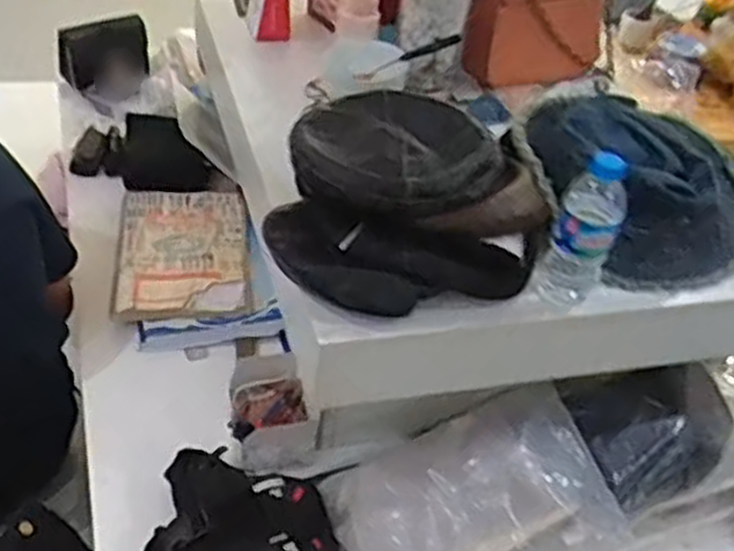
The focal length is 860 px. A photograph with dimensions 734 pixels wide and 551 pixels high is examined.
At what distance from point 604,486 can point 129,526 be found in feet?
1.80

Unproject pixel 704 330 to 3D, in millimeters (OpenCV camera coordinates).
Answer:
(396, 66, 1027)

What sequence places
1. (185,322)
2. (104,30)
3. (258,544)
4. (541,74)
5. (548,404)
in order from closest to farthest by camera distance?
(258,544), (548,404), (185,322), (541,74), (104,30)

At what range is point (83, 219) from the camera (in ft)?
4.72

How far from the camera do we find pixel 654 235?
3.234 ft

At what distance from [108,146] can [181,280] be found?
41.5cm

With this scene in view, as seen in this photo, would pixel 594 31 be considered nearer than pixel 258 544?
No

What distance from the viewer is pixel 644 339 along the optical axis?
99.9cm

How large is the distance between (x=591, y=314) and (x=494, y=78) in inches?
21.25

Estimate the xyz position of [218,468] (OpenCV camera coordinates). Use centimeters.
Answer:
(-18.0, 23.3, 101.8)

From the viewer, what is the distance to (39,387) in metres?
1.14

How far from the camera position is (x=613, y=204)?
2.893ft

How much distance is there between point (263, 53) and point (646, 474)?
2.682 ft

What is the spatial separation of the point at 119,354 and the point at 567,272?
0.62m

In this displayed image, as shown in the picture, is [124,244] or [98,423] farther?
[124,244]

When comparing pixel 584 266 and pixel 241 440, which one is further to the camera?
pixel 241 440

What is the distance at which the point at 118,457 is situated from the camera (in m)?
1.05

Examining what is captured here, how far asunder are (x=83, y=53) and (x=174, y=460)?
3.304 feet

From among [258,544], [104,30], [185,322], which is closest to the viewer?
[258,544]

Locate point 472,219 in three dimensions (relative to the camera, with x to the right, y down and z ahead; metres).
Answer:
(0.108, -0.057, 0.891)

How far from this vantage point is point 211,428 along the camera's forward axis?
3.599 feet

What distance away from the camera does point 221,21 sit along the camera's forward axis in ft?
4.53

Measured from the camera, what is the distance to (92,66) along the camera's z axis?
1.73 metres
